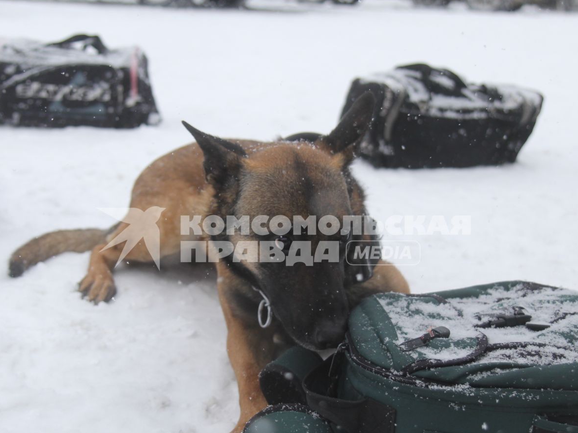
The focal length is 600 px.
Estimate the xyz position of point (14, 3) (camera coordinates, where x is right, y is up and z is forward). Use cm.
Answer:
(-498, 387, 1096)

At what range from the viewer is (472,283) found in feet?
10.4

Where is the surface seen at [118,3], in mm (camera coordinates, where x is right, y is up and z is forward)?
(-3199, 3991, 11363)

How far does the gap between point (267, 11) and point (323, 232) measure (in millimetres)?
10450

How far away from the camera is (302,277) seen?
2.17m

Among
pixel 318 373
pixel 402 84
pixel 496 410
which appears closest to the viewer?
pixel 496 410

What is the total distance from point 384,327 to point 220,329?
1.14m

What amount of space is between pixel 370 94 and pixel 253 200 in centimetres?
68

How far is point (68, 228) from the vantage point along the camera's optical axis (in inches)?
145

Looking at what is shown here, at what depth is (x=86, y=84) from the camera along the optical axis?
5310 millimetres

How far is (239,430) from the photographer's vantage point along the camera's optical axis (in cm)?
199

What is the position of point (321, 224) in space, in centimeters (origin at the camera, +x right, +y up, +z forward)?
(12, -3, 216)

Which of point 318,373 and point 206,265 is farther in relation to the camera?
point 206,265

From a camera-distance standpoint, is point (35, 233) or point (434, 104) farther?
point (434, 104)

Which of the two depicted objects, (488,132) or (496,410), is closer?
(496,410)

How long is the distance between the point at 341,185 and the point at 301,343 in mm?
648

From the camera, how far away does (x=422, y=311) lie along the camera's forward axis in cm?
202

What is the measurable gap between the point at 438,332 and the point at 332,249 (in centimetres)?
55

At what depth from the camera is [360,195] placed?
263 cm

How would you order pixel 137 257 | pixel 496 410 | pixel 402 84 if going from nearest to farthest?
pixel 496 410
pixel 137 257
pixel 402 84

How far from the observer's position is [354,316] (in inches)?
79.7

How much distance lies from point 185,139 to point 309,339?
3550 mm

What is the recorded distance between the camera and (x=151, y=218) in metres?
3.22
